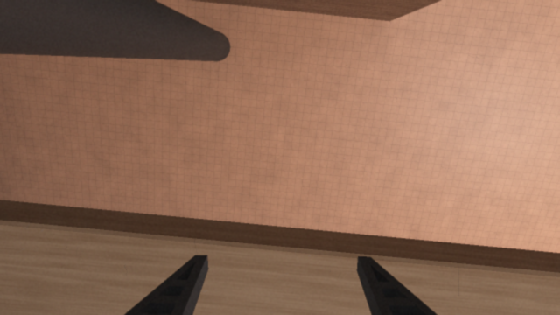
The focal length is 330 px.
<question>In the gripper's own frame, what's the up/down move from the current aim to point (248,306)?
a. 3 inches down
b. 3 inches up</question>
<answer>a. 3 inches down</answer>
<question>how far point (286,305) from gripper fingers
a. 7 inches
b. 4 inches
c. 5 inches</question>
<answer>b. 4 inches</answer>
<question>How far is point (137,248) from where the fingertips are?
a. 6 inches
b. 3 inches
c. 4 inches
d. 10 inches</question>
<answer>c. 4 inches</answer>
